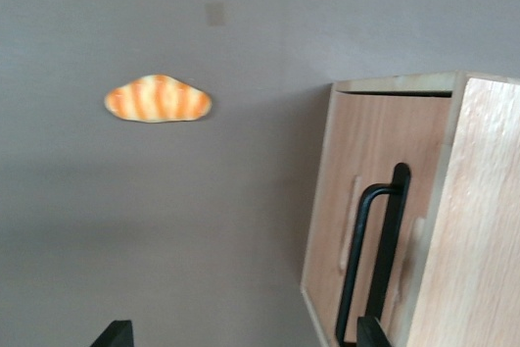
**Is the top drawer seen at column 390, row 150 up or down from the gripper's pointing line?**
up

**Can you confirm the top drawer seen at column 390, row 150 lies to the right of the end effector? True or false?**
True

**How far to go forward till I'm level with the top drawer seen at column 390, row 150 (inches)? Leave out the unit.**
8.1

